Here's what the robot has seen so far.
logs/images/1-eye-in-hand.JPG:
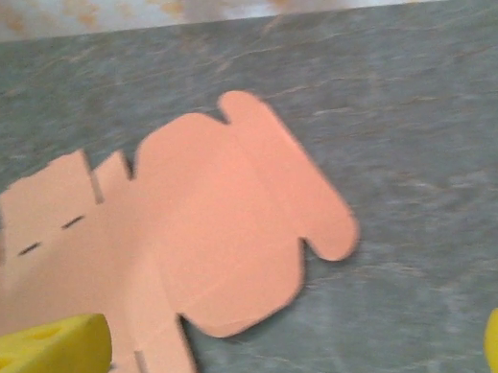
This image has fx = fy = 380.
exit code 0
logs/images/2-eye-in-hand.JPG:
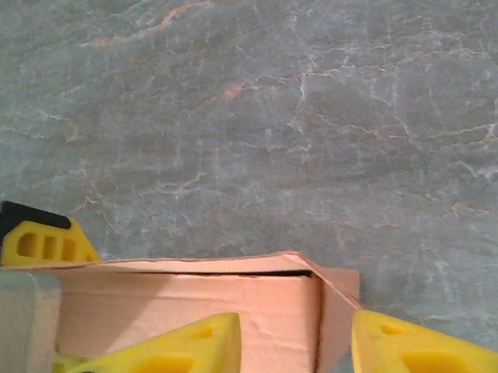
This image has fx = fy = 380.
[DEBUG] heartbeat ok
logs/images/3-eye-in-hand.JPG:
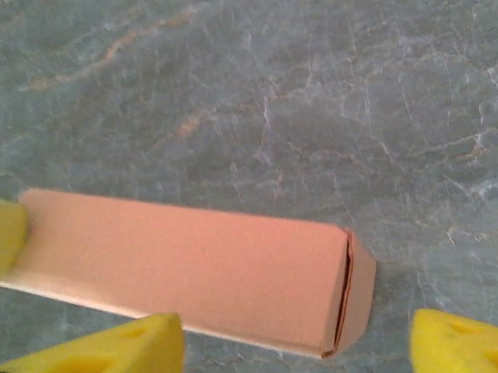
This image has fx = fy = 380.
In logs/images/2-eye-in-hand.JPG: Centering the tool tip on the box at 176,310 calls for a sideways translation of 49mm left.
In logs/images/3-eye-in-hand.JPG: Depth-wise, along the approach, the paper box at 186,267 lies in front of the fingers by 38mm.
